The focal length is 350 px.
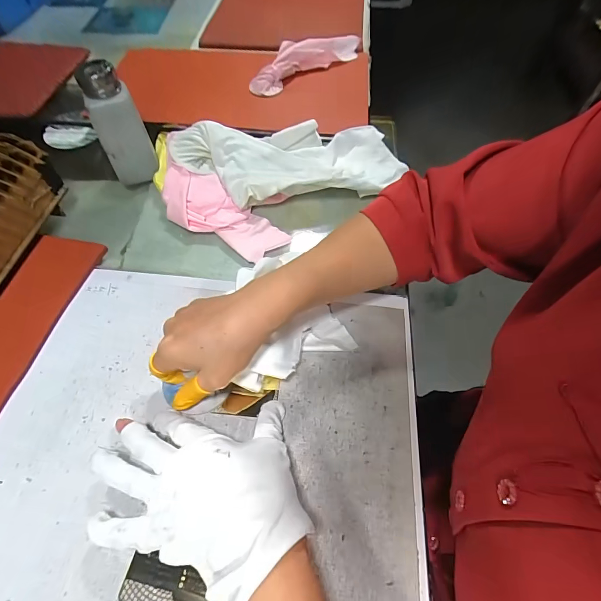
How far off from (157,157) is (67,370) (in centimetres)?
29.6

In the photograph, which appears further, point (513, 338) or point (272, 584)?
point (513, 338)

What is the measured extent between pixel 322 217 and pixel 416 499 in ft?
1.048

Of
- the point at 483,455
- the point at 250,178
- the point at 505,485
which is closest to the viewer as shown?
the point at 505,485

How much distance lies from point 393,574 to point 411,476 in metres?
0.066

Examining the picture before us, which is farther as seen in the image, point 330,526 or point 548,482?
point 330,526

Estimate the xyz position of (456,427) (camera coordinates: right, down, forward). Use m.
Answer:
(0.177, 0.145, 0.394)

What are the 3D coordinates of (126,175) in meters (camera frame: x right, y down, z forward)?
(-0.222, -0.160, 0.447)

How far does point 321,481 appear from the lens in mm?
267

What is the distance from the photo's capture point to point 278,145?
45.7 centimetres

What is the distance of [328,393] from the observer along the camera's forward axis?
305 millimetres

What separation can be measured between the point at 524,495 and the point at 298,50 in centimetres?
61.0

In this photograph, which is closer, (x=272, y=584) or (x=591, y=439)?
(x=591, y=439)

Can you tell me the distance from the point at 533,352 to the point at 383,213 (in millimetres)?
162

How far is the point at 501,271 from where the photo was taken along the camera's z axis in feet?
0.901

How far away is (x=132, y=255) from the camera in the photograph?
401 millimetres

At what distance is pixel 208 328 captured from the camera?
0.258m

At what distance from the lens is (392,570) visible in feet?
0.782

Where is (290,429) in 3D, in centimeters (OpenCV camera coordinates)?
(-0.9, 10.9, 28.9)

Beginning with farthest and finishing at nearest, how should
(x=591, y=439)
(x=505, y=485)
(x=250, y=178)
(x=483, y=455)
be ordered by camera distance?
(x=250, y=178) > (x=483, y=455) > (x=505, y=485) > (x=591, y=439)

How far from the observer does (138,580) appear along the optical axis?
234 millimetres

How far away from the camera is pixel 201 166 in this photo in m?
0.446

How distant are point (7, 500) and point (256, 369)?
0.691ft
